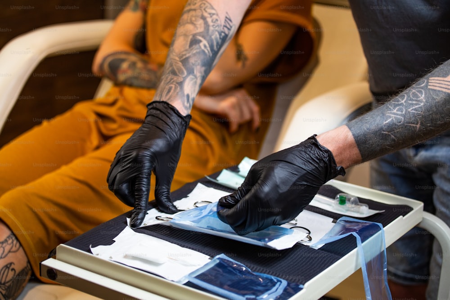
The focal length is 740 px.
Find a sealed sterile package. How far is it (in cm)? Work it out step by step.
Location: (224, 230)
Edges: (173, 215), (303, 238)
Apparent size = √((303 - 173)² + (238 - 215)²) = 132 px
Physical size ≈ 16.6 cm
Depth = focal length × physical size / apparent size = 740 × 16.6 / 132 = 93.1 cm
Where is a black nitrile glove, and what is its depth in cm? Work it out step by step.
Location: (148, 159)
Edges: (129, 223), (170, 105)
Apparent size = √((170 - 129)² + (223 - 105)²) = 125 px
Physical size ≈ 17.3 cm
Depth = focal length × physical size / apparent size = 740 × 17.3 / 125 = 102.4 cm
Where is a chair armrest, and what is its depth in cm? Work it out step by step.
Location: (323, 114)
Edges: (275, 146), (368, 87)
Apparent size = √((368 - 275)² + (146 - 87)²) = 110 px
Physical size ≈ 18.8 cm
Depth = focal length × physical size / apparent size = 740 × 18.8 / 110 = 126.5 cm
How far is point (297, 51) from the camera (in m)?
1.471
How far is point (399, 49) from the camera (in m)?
1.123
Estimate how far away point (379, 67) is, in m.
1.162
